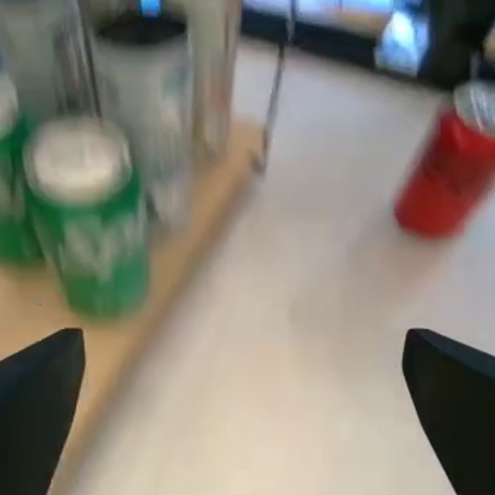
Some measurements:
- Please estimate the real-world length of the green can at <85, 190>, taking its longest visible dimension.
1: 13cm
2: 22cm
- 1
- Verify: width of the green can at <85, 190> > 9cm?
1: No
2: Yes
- 1
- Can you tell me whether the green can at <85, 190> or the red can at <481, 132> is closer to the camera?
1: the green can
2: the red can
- 1
